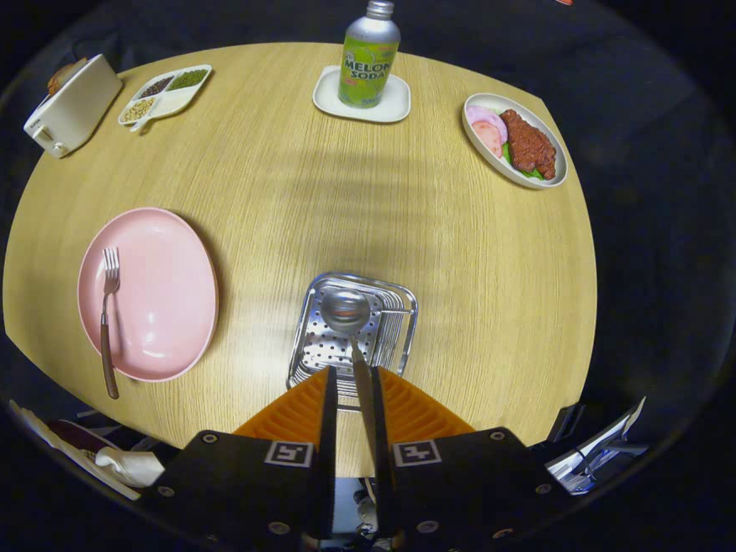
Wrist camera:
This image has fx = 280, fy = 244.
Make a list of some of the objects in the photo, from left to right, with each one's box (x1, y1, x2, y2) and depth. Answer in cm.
pink plate: [77, 207, 217, 381], 23.5 cm
white divided dish: [118, 65, 213, 125], 27.7 cm
metal wire tray: [286, 273, 418, 411], 25.2 cm
white divided dish: [312, 66, 411, 123], 31.9 cm
white divided dish: [461, 93, 568, 188], 32.8 cm

